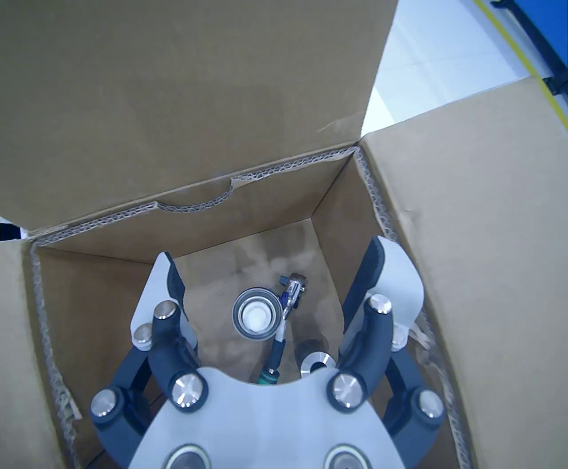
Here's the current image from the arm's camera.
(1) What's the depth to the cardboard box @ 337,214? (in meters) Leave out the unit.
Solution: 0.203
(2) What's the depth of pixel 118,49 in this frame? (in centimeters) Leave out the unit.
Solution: 6.5
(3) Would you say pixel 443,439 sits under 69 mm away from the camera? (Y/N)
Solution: N
